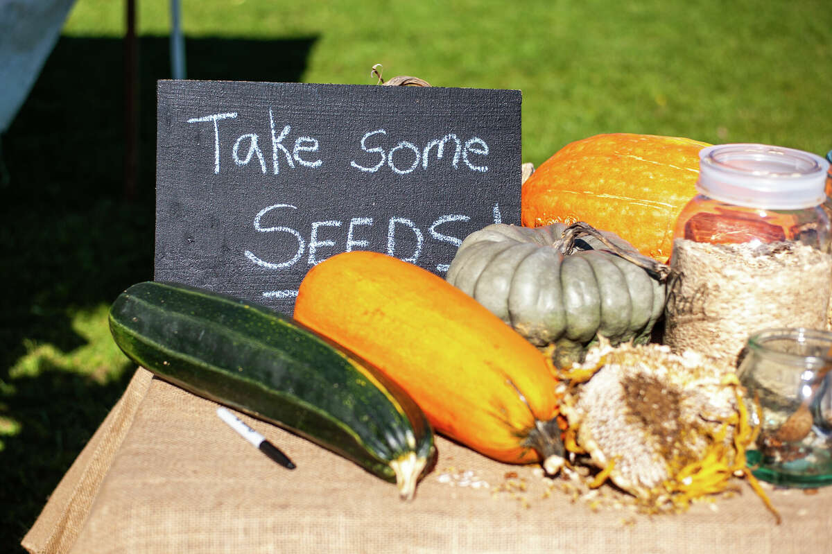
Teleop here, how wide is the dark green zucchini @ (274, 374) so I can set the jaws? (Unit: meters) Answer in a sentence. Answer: The estimated width of the dark green zucchini @ (274, 374) is 0.13 m.
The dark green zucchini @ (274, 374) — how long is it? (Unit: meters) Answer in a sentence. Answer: Taking its longest dimension, the dark green zucchini @ (274, 374) measures about 0.45 m.
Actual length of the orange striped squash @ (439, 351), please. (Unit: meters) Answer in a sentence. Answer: The longest side of the orange striped squash @ (439, 351) is approximately 0.39 m.
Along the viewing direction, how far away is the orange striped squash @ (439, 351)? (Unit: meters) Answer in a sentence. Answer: From the lens, the orange striped squash @ (439, 351) is about 1.43 m away.
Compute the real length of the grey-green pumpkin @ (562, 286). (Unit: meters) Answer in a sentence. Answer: At its longest, the grey-green pumpkin @ (562, 286) measures roughly 0.29 m.
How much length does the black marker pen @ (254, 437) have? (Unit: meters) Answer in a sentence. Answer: Tip to tip, the black marker pen @ (254, 437) measures about 0.12 m.
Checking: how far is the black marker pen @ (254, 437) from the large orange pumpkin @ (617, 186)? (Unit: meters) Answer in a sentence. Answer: The vector from the black marker pen @ (254, 437) to the large orange pumpkin @ (617, 186) has a length of 0.75 m.
